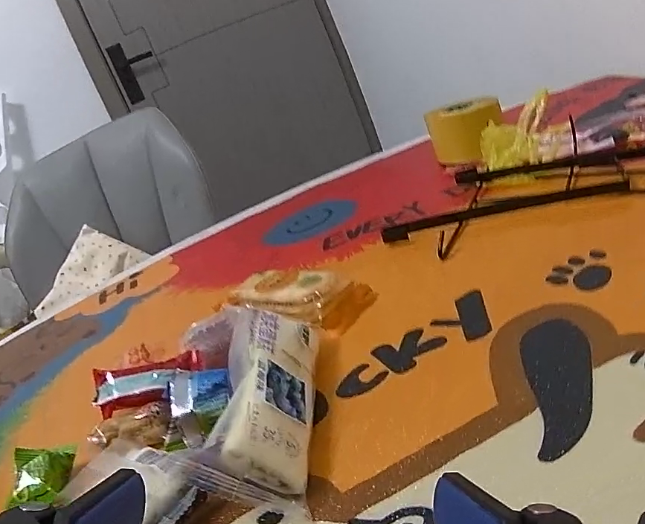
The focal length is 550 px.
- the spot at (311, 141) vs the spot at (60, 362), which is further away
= spot at (311, 141)
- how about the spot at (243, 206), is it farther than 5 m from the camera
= Nope.
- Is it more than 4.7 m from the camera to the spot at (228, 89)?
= Nope.
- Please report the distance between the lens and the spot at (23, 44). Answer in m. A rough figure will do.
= 1.7
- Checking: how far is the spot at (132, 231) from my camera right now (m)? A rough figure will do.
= 1.1
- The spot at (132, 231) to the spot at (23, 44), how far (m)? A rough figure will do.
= 1.1
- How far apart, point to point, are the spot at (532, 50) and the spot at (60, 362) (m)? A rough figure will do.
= 1.0
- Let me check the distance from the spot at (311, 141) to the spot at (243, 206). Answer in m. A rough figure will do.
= 0.4
